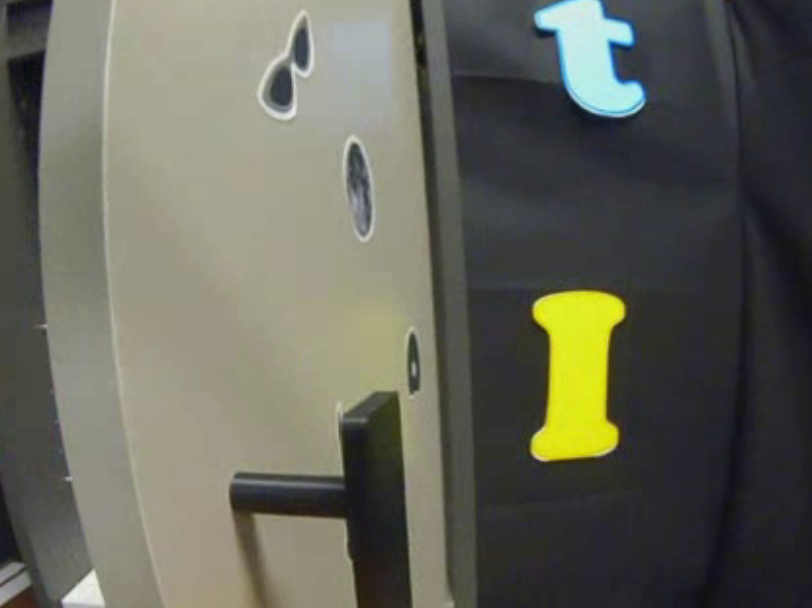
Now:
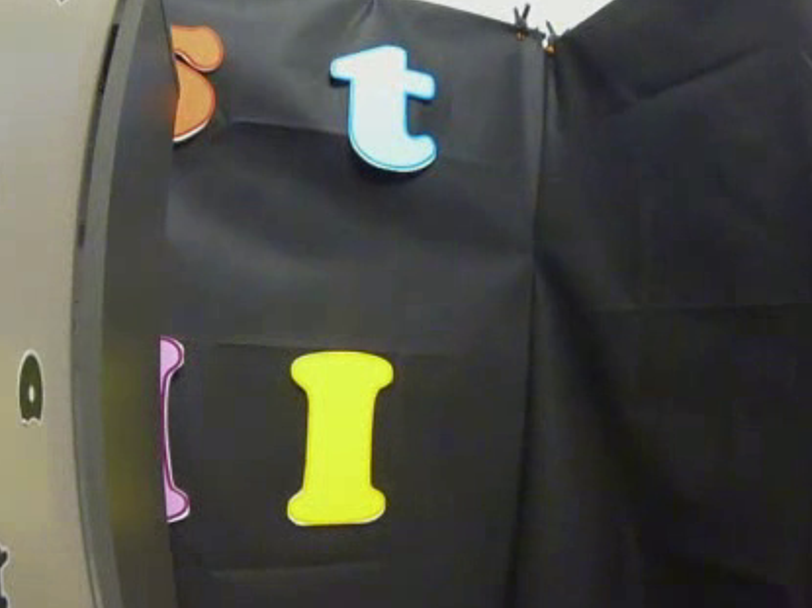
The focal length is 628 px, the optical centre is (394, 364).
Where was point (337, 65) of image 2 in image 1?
[540, 17]
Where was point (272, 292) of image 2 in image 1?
[509, 237]
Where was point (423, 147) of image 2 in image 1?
[633, 93]
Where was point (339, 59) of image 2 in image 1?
[541, 11]
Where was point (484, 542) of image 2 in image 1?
[704, 473]
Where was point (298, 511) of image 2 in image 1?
[540, 446]
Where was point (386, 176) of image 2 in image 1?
[601, 122]
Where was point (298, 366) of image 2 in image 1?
[540, 307]
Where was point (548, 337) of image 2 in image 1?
[763, 275]
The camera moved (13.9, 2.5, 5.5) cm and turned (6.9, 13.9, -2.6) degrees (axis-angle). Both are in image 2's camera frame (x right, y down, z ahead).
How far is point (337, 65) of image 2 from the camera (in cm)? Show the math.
Match in image 1: (540, 17)
Lens distortion: too large to triangulate
Depth by eye ≈ 95.8 cm
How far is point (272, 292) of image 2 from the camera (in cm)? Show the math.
Match in image 1: (509, 237)
Lens distortion: too large to triangulate
Depth by eye ≈ 93.4 cm
